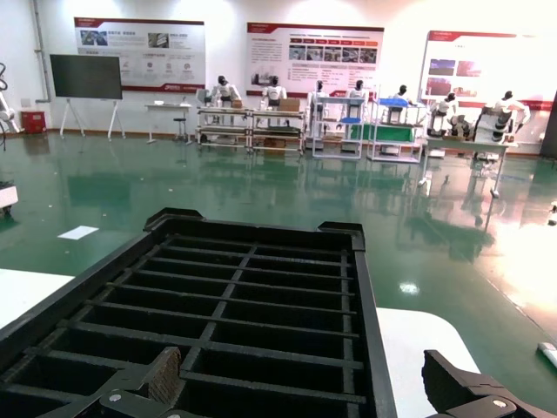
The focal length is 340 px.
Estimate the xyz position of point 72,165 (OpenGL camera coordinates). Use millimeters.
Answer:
(-2994, 666, -4876)

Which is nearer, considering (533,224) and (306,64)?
(533,224)

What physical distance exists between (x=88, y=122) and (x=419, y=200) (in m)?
6.904

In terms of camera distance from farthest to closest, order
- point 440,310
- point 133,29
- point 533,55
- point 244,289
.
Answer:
point 133,29, point 533,55, point 440,310, point 244,289

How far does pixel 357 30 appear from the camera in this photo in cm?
647.2

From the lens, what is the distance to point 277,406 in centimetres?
27.2

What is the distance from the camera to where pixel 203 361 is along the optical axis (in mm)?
321

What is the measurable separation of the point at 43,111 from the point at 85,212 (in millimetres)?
5564

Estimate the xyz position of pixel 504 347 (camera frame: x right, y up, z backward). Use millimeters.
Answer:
(1160, -704, -1747)

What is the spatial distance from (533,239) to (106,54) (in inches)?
314.32

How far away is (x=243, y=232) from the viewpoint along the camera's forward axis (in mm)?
561

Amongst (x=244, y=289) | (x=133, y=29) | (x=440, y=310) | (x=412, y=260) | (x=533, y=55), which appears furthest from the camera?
(x=133, y=29)

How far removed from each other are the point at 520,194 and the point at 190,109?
603.7 cm

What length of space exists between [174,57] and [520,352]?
7.372 metres

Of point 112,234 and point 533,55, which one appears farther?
point 533,55

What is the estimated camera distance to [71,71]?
6714 mm

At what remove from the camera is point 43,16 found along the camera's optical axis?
6831mm

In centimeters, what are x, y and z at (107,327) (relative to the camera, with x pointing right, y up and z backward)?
(-17.8, -12.0, -34.9)

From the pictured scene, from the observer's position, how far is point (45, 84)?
725.0 centimetres

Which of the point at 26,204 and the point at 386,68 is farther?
the point at 386,68

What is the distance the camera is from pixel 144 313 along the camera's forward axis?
0.375 meters

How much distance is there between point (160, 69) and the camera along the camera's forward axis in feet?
23.164

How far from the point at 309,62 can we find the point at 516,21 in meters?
3.725
